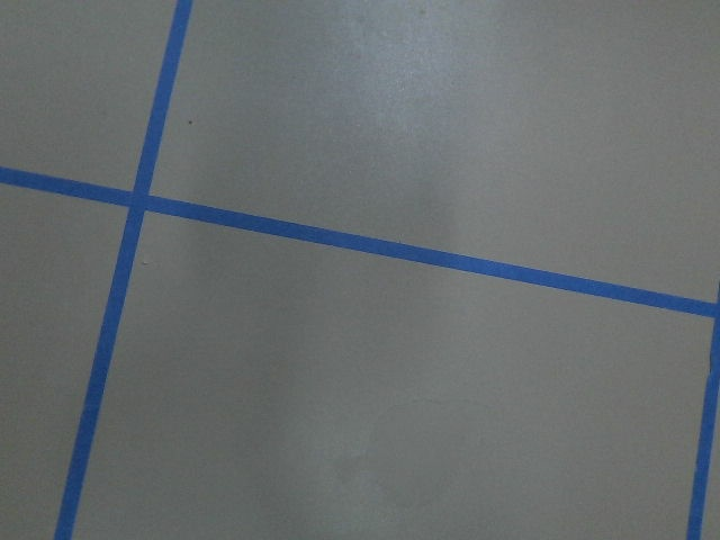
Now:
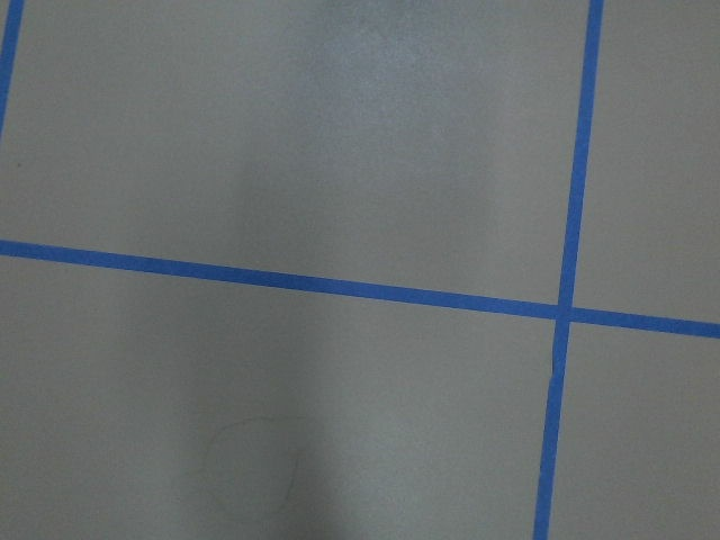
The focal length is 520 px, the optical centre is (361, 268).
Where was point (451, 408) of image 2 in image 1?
[615, 400]
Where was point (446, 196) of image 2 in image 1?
[617, 190]
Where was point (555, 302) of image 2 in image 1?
[714, 300]
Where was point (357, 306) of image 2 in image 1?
[528, 292]
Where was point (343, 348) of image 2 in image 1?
[513, 333]
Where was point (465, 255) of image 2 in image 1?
[633, 250]
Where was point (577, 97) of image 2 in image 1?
out of view
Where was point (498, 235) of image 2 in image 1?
[664, 232]
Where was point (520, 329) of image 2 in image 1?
[681, 325]
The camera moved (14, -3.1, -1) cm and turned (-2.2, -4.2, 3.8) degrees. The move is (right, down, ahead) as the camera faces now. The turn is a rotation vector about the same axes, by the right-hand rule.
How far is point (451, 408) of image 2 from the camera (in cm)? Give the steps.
In image 1: (615, 400)
Lens distortion: small
Without the rotation = (615, 400) rotated by (2.2, 4.2, -3.8) degrees = (670, 365)
Parallax in x = 670 - 451 = 219 px
Pixels from centre = 670 - 361 = 309 px
Depth = (focal length · move right - pixels from centre · move ahead) / parallax = (520 · 14 - 309 · (-1)) / 219 = (7280 - (-309)) / 219 = 7589 / 219 = 34.7 cm
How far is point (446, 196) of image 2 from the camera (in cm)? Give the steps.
In image 1: (617, 190)
Lens distortion: small
Without the rotation = (617, 190) rotated by (2.2, 4.2, -3.8) degrees = (662, 147)
Parallax in x = 662 - 446 = 216 px
Pixels from centre = 662 - 361 = 301 px
Depth = (focal length · move right - pixels from centre · move ahead) / parallax = (520 · 14 - 301 · (-1)) / 216 = (7280 - (-301)) / 216 = 7581 / 216 = 35.1 cm
